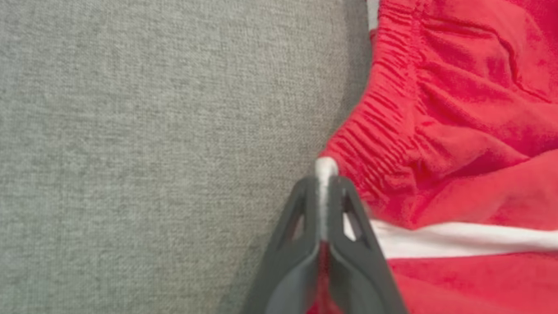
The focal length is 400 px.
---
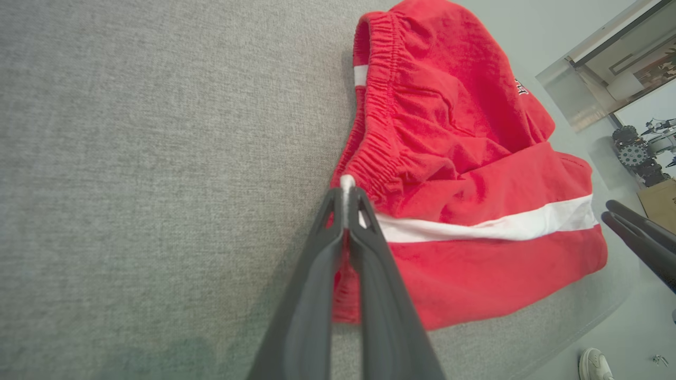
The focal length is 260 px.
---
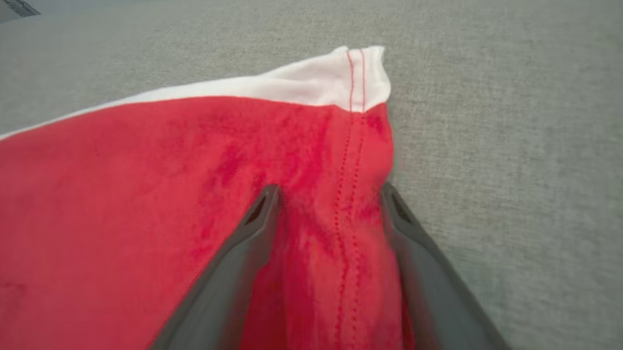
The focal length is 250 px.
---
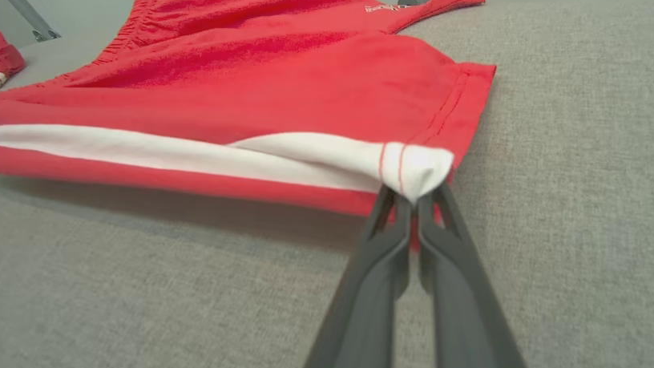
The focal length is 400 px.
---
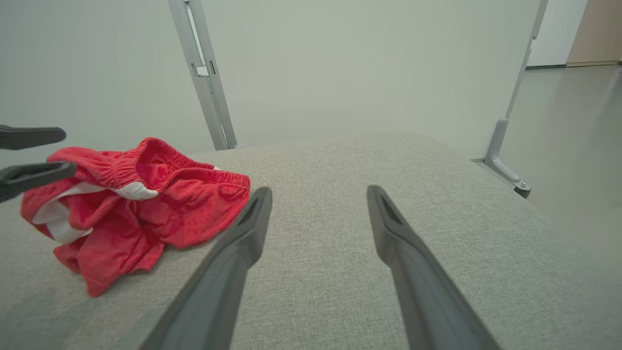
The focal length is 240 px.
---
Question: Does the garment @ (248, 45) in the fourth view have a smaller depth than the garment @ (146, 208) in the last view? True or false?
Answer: False

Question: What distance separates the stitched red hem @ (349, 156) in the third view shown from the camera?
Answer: 10.1 cm

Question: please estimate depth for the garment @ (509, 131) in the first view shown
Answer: 14.9 cm

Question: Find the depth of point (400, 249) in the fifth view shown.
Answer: 7.6 cm

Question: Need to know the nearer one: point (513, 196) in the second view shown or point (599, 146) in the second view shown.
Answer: Point (513, 196) in the second view shown

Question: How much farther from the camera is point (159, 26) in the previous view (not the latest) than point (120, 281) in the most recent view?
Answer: 12.2 cm

